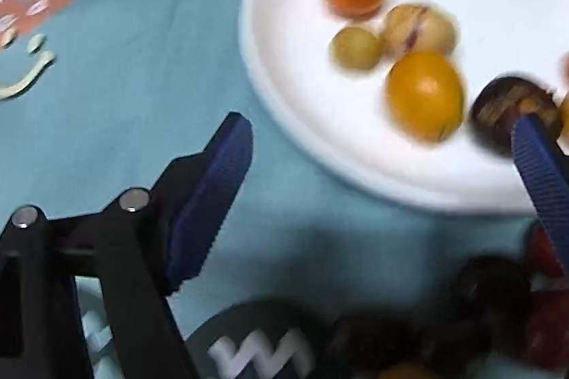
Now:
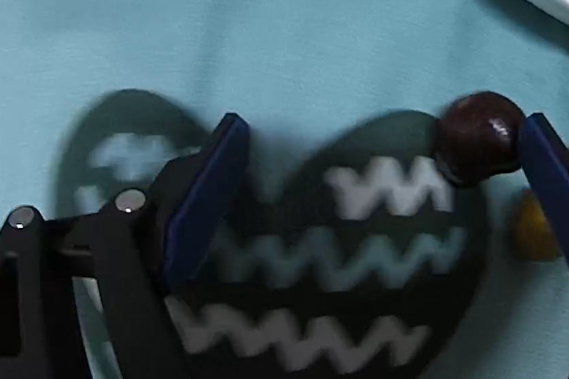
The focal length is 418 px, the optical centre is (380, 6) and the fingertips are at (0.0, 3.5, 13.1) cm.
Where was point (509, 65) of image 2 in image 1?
[369, 246]
